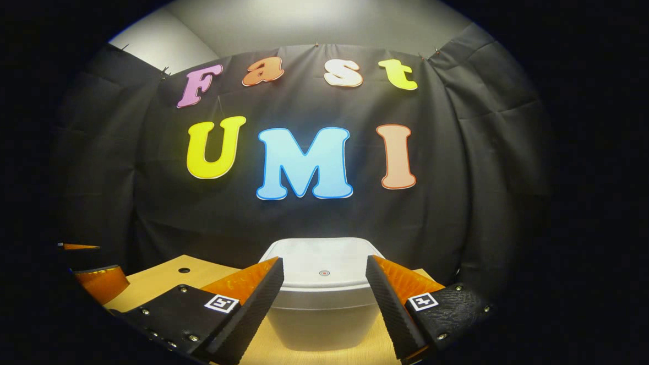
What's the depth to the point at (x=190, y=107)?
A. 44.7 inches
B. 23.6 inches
B
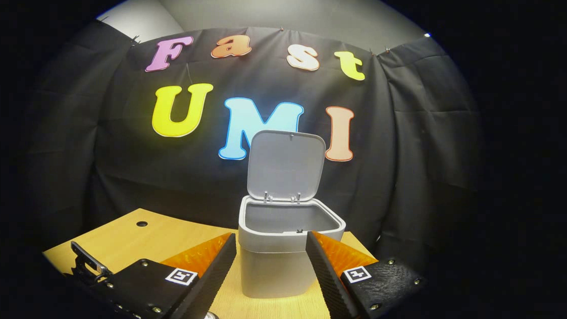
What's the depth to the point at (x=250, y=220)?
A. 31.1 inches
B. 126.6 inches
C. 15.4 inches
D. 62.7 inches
C
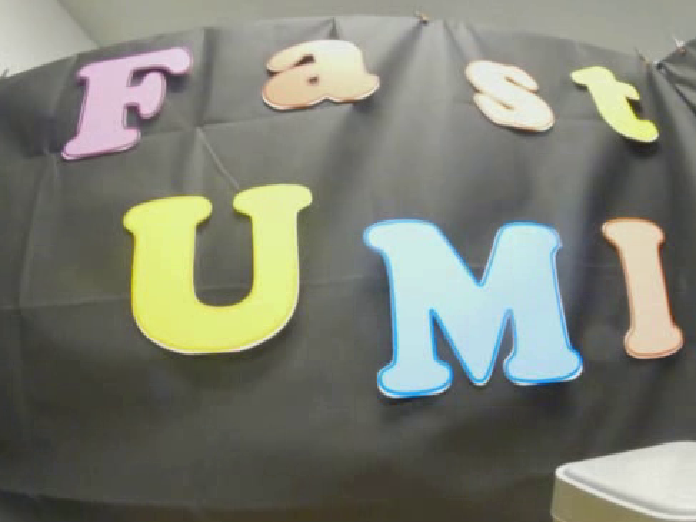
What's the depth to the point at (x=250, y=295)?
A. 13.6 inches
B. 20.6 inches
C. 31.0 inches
C
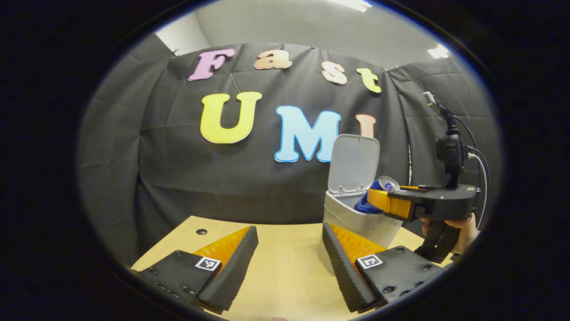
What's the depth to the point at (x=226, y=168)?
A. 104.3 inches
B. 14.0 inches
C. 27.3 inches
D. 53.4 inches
C
